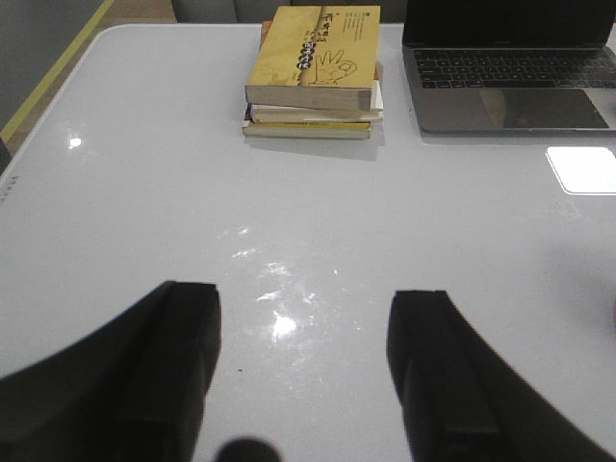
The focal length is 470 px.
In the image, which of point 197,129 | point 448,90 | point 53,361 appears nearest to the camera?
point 53,361

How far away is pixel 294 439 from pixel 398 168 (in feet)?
1.01

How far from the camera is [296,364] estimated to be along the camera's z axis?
14.62 inches

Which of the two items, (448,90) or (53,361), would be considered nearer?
(53,361)

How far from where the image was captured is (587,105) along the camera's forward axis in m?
0.60

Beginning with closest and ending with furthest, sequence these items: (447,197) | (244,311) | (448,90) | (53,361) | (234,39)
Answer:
(53,361)
(244,311)
(447,197)
(448,90)
(234,39)

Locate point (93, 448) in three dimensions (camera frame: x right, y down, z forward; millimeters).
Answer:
(-32, 36, 71)

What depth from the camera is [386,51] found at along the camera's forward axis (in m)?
0.72

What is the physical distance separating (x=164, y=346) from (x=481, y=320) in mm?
359

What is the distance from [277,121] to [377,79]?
0.459 feet

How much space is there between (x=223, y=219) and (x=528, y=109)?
40.2cm

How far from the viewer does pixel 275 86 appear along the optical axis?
535 millimetres

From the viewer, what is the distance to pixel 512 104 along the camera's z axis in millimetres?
600

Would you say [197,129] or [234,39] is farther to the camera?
[234,39]

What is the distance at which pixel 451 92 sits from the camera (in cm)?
62.1

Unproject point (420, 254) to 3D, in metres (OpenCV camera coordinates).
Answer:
(0.105, 0.042, 0.446)

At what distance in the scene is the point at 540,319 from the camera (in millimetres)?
398

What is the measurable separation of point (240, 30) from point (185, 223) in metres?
0.42

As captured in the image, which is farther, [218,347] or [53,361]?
[218,347]

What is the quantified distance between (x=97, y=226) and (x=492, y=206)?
401 mm

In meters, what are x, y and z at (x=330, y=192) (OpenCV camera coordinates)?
(0.023, -0.018, 0.506)

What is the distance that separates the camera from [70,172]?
53.0 centimetres

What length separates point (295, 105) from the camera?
0.55 m
